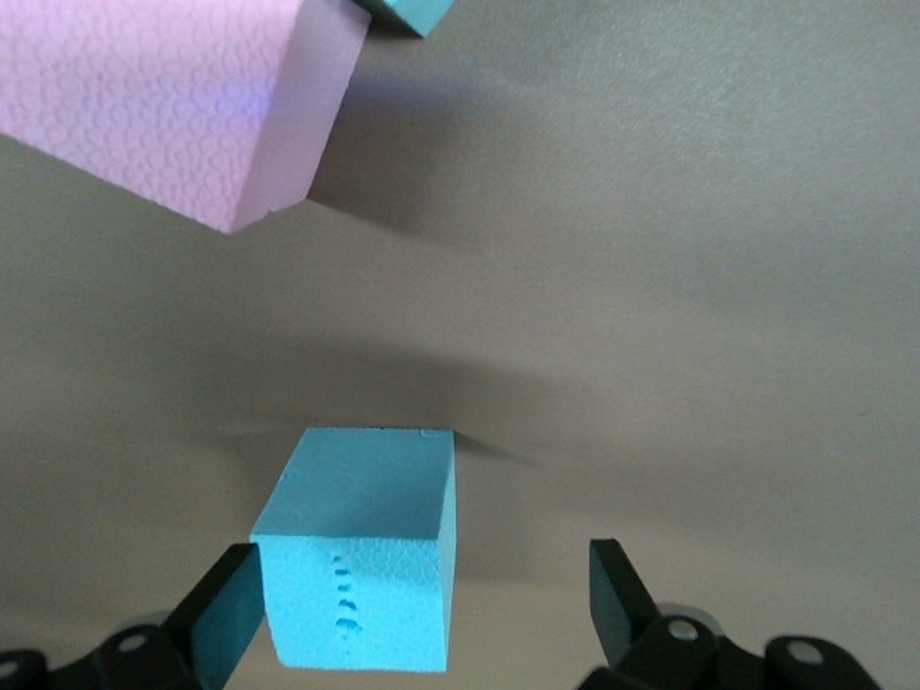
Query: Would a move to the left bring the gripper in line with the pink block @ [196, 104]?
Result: yes
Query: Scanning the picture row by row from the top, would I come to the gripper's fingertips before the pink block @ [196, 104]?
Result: no
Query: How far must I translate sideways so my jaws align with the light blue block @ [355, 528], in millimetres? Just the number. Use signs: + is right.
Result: -22
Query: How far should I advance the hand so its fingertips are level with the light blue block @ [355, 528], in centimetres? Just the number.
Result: 0.7
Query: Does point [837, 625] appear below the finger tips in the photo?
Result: yes
